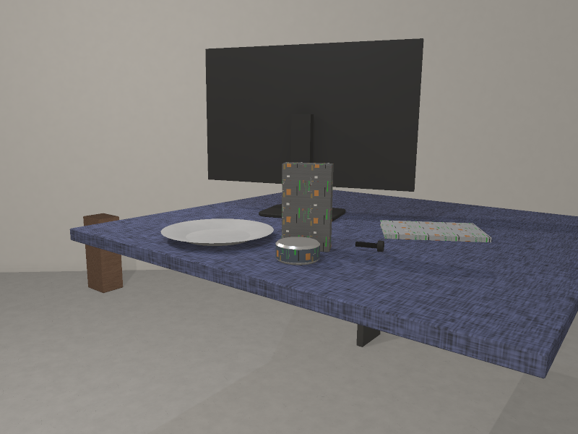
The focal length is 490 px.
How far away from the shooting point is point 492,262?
0.929 meters

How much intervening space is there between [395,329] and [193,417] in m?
1.599

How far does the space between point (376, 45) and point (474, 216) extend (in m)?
0.551

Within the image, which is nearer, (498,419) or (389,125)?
(389,125)

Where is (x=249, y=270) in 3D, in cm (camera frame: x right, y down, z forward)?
(-7.0, 9.4, 86.1)

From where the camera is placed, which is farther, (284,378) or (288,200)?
(284,378)

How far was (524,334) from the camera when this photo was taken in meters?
0.610

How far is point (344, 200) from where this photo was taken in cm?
163.9

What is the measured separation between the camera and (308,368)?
242.1 cm

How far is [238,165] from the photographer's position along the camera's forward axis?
1.436 meters

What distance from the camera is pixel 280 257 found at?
90.4 cm

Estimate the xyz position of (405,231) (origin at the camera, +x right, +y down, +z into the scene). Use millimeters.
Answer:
(273, 33, 1137)

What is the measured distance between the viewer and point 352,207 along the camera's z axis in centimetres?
151.5

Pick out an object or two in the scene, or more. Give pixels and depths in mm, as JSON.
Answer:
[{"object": "plate", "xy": [217, 231], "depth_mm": 1139}, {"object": "can", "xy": [298, 250], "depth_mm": 886}, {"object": "bolt", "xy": [368, 245], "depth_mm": 997}, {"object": "monitor", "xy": [316, 112], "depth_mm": 1323}]

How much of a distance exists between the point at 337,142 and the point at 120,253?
0.628m

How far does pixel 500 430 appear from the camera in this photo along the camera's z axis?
194.7 cm

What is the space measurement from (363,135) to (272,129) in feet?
0.861

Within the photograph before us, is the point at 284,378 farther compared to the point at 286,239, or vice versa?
the point at 284,378
